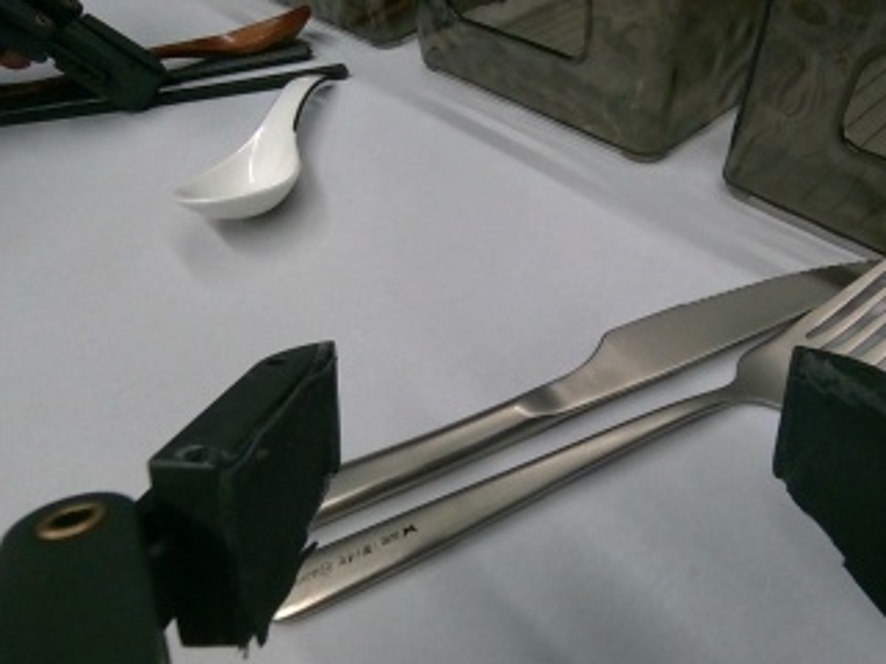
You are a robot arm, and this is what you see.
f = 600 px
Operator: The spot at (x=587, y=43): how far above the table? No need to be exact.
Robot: ~4 cm.
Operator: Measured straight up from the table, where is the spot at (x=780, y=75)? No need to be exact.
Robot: ~5 cm.
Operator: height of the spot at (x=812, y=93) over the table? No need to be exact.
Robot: ~4 cm.
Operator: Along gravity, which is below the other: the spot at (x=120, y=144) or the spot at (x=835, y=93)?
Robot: The spot at (x=120, y=144).
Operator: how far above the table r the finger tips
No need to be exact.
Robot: ~5 cm.
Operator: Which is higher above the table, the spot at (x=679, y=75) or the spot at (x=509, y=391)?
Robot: The spot at (x=679, y=75).
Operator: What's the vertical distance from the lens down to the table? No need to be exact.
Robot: ~14 cm.
